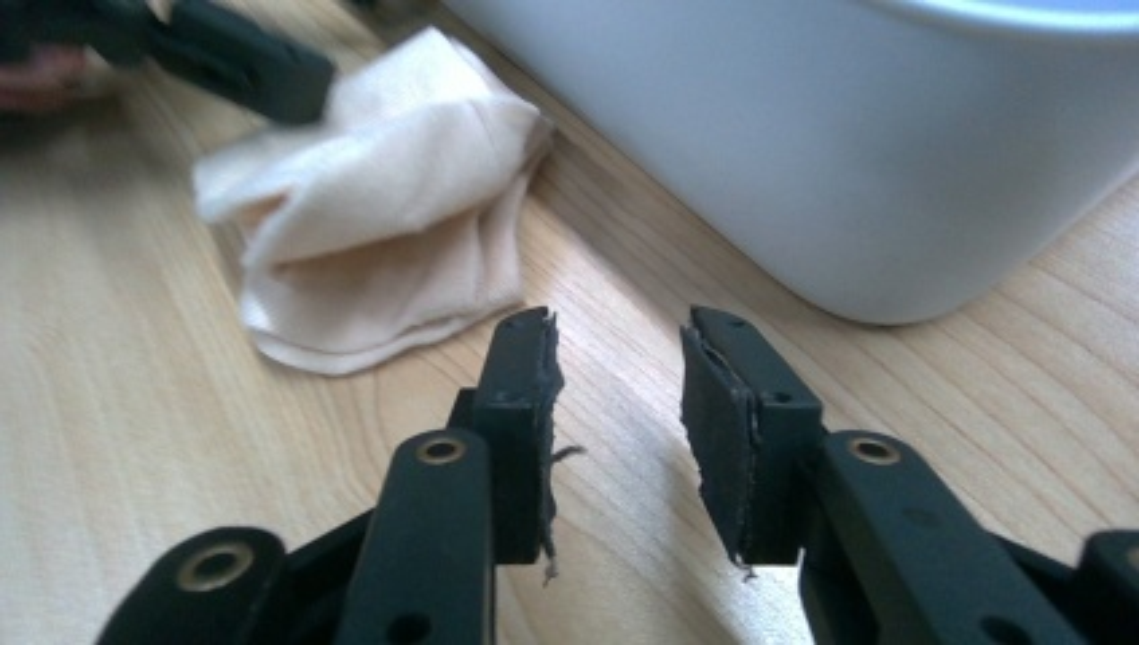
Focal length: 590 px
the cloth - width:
9.2 centimetres
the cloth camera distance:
13.5 centimetres
